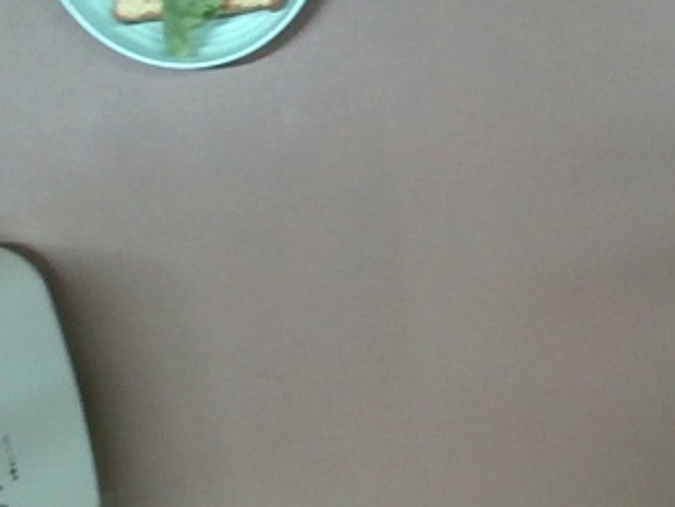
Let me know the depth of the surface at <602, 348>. 61.3 centimeters
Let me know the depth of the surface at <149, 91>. 62.4 centimeters
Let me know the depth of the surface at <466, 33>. 58.1 centimeters
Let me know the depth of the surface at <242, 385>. 66.4 centimeters
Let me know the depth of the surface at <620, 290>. 60.2 centimeters
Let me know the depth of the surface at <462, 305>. 62.3 centimeters
